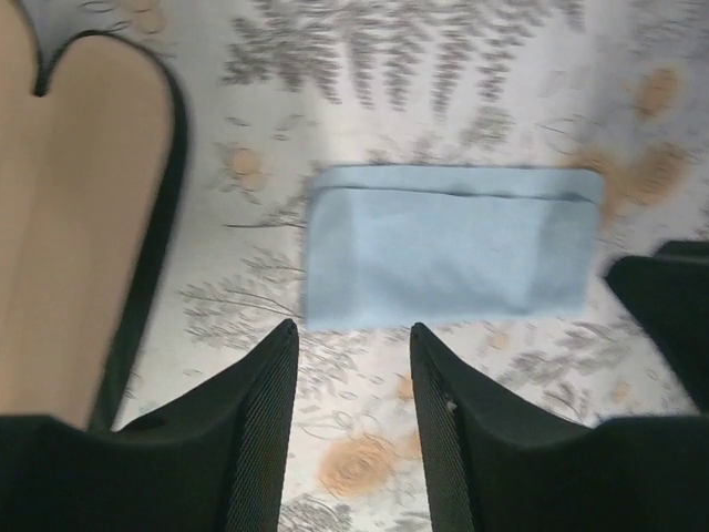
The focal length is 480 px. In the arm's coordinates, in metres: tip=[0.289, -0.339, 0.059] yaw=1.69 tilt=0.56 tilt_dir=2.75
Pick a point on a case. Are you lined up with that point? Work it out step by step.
Case: at (12, 212)
Going straight down, the gripper lands at: (318, 267)
Error right in the picture ≈ -0.105 m
Error up in the picture ≈ 0.032 m
Picture right, in the arm's axes = (cos(yaw), sin(yaw)) = (cos(1.69), sin(1.69)) = (-0.119, 0.993)
Picture up, in the arm's axes = (-sin(yaw), cos(yaw)) = (-0.993, -0.119)
Move = error right * picture right + error up * picture up = -0.105 * (-0.119, 0.993) + 0.032 * (-0.993, -0.119) = (-0.019, -0.108) m
New position = tip + move = (0.289, -0.339) + (-0.019, -0.108) = (0.270, -0.447) m
Length of the move = sqrt((-0.019)^2 + (-0.108)^2) = 0.110 m
Lined up (within 0.02 m)? 0.110 >= 0.02, so no
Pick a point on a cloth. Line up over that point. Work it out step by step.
Cloth: at (450, 245)
Going straight down, the gripper lands at: (318, 267)
Error right in the picture ≈ 0.059 m
Error up in the picture ≈ 0.004 m
Picture right, in the arm's axes = (cos(yaw), sin(yaw)) = (cos(1.69), sin(1.69)) = (-0.119, 0.993)
Picture up, in the arm's axes = (-sin(yaw), cos(yaw)) = (-0.993, -0.119)
Move = error right * picture right + error up * picture up = 0.059 * (-0.119, 0.993) + 0.004 * (-0.993, -0.119) = (-0.011, 0.058) m
New position = tip + move = (0.289, -0.339) + (-0.011, 0.058) = (0.278, -0.281) m
Length of the move = sqrt((-0.011)^2 + 0.058^2) = 0.059 m
Already lined up (within 0.02 m)? 0.059 >= 0.02, so no
